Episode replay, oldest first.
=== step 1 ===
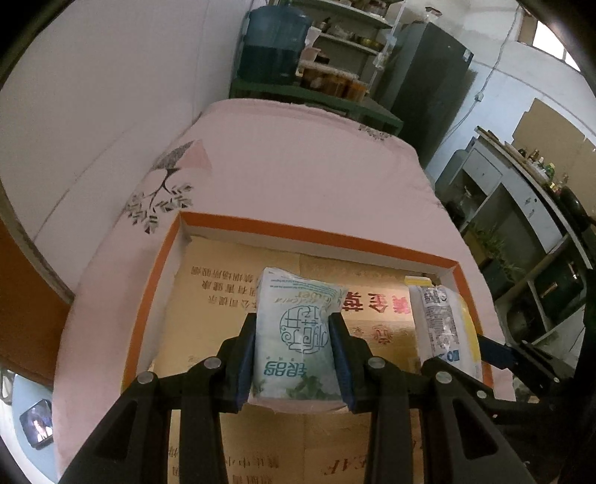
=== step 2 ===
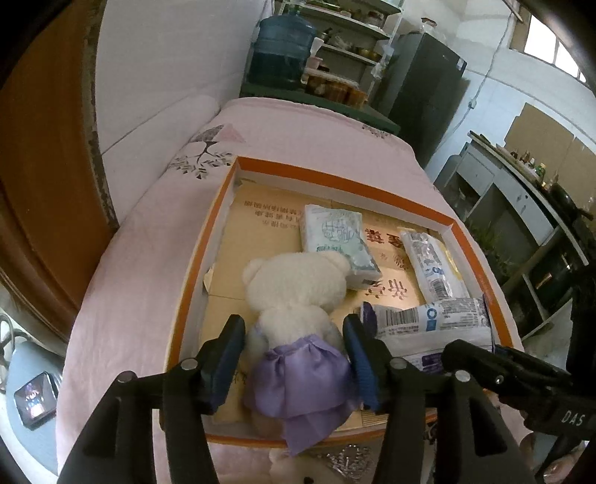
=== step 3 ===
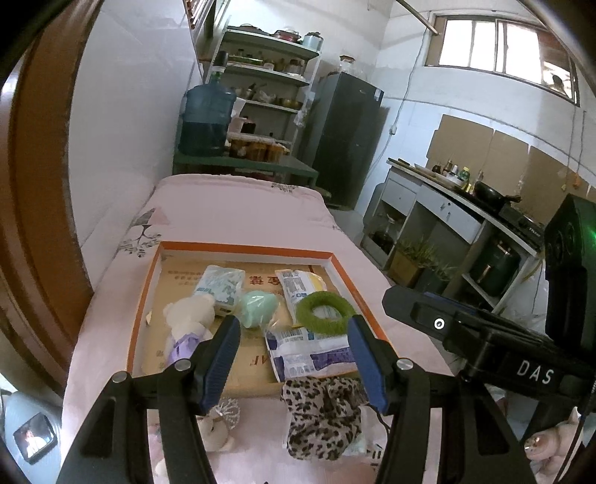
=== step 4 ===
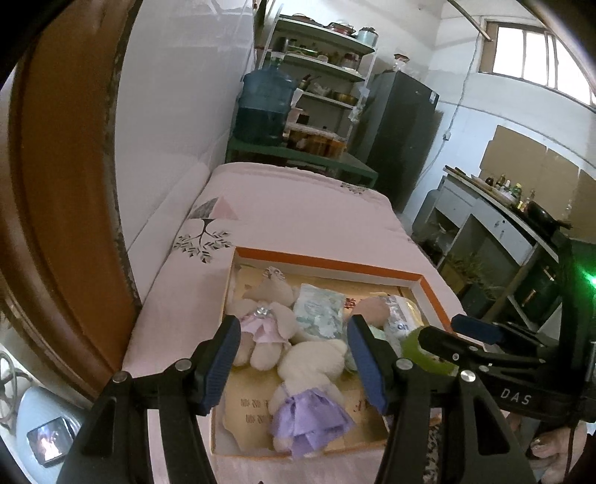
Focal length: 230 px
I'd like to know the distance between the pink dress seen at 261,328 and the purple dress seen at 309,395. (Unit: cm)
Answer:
7
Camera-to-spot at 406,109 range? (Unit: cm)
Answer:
165
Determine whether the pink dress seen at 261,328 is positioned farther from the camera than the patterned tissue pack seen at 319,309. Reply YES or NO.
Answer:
NO.
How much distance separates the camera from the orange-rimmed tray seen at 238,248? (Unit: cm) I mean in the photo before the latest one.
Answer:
35
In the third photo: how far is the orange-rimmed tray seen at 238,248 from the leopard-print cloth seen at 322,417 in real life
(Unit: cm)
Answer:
27
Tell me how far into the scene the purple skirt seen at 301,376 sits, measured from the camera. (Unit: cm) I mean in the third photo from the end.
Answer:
9
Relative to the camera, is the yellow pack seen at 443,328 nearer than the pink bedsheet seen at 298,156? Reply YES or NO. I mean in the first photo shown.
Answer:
YES.
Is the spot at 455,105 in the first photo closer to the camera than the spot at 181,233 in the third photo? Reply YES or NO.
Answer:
NO.
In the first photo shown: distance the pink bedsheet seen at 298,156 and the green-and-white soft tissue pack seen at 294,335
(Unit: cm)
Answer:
30
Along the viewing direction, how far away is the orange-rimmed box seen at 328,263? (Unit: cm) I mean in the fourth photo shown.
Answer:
30
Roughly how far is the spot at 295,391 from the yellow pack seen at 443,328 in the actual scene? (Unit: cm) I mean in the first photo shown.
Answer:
11
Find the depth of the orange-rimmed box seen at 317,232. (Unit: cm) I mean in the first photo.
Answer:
19
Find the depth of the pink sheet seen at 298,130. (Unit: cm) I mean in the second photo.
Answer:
40
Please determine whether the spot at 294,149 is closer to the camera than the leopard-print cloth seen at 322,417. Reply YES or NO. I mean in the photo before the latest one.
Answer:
NO.
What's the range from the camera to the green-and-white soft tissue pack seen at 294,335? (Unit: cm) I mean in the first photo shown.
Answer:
10
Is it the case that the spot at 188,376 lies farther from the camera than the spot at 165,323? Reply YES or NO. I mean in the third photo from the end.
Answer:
NO.
